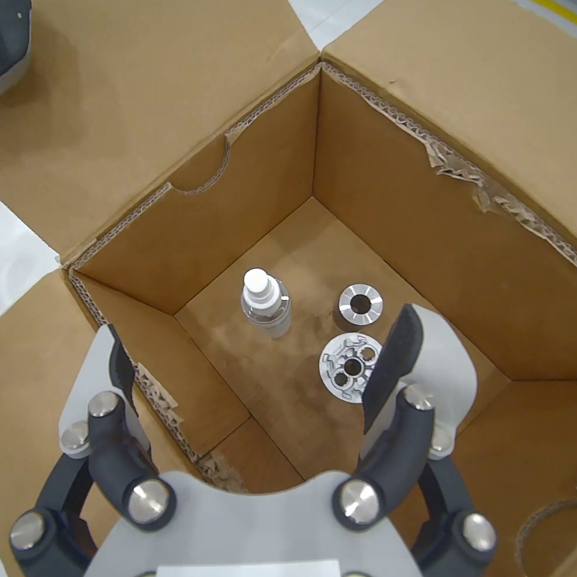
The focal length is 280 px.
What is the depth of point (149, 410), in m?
0.15
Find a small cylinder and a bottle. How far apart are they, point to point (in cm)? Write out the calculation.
Small cylinder: pixel (360, 303), depth ≈ 25.6 cm
Bottle: pixel (266, 303), depth ≈ 18.9 cm
Difference across the image ≈ 8.6 cm
Depth difference = 25.6 − 18.9 = 6.7 cm
Distance = √(difference across the image² + depth difference²) = √(8.6² + 6.7²) = 10.9 cm
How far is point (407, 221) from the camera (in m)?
0.23
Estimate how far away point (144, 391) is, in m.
0.15
